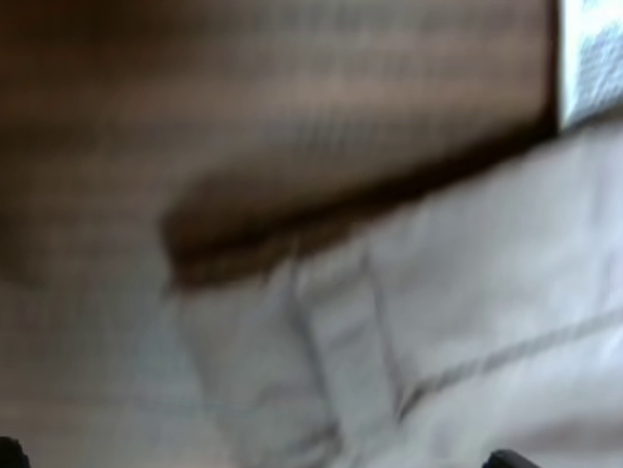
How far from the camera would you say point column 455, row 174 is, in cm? I'd say 11.6 centimeters.
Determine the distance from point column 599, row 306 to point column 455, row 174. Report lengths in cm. My estimate is 5.0 centimeters.
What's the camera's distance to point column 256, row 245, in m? Approximately 0.115 meters.
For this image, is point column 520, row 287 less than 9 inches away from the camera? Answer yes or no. yes
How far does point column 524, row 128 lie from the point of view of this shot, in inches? Roughly 4.5 inches.
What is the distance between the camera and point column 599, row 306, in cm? 13.8 centimeters.
